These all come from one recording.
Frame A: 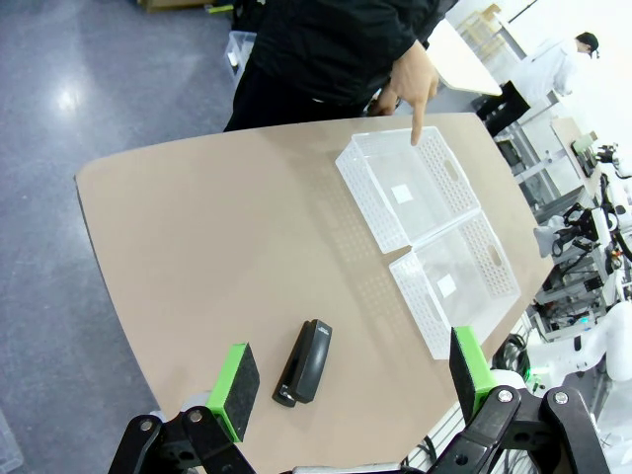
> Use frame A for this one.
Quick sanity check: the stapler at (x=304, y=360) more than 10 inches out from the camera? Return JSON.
{"value": true}
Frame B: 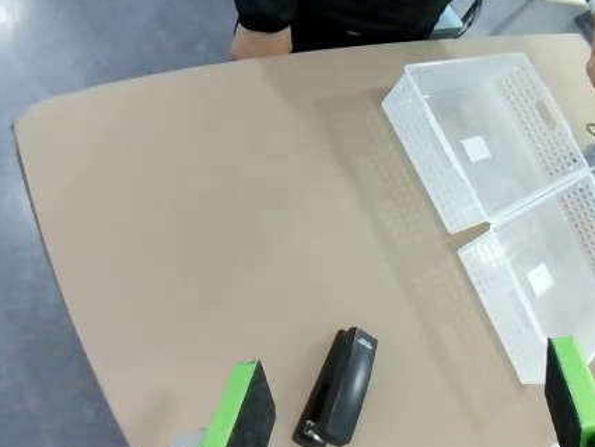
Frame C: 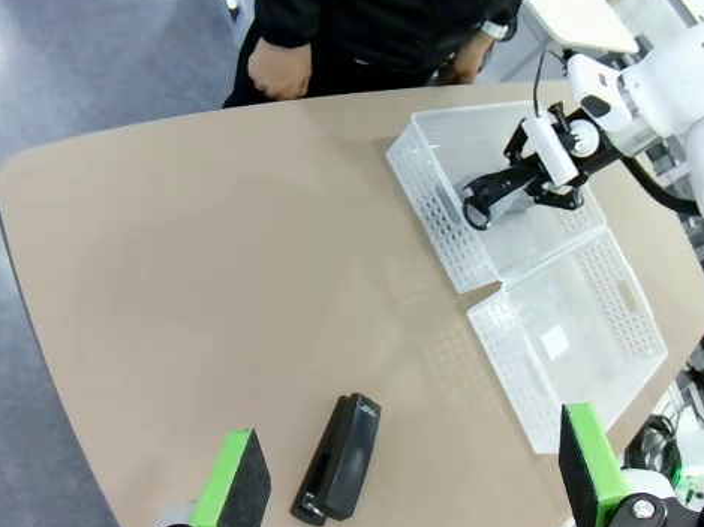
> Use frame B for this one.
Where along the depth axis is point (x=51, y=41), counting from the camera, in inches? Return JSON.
{"value_in": 56.2}
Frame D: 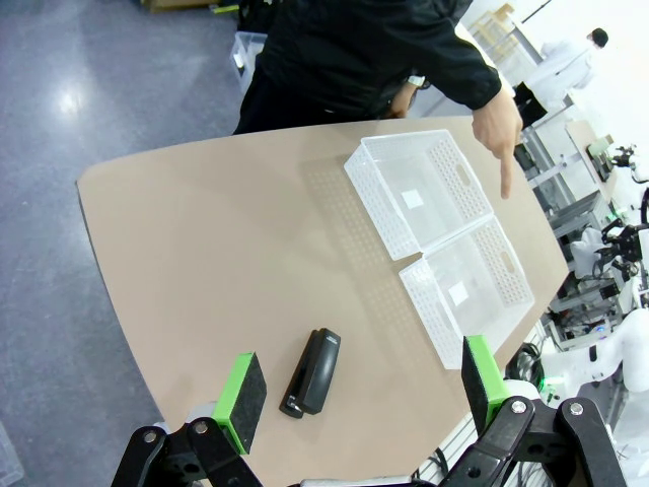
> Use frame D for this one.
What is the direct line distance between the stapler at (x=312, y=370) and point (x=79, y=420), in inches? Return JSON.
{"value_in": 40.5}
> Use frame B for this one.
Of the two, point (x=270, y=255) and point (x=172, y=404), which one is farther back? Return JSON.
{"value": "point (x=270, y=255)"}
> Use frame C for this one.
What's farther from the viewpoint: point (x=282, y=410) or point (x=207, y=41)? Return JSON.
{"value": "point (x=207, y=41)"}
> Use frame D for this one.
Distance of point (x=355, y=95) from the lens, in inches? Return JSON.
{"value_in": 28.1}
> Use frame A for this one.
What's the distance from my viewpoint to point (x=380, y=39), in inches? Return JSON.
{"value_in": 20.1}
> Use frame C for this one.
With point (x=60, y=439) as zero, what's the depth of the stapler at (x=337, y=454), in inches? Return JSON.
{"value_in": -26.1}
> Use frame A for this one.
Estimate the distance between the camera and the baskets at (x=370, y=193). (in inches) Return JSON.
{"value_in": 23.4}
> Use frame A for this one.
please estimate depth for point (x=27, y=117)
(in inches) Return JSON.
{"value_in": 44.7}
